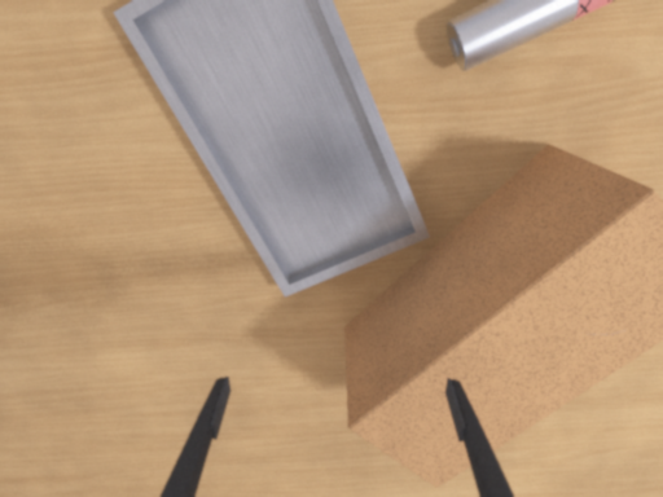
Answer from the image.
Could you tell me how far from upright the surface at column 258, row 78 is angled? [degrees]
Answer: 90
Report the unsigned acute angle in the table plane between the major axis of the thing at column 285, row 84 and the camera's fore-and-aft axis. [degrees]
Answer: 26
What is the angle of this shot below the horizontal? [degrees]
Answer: 65
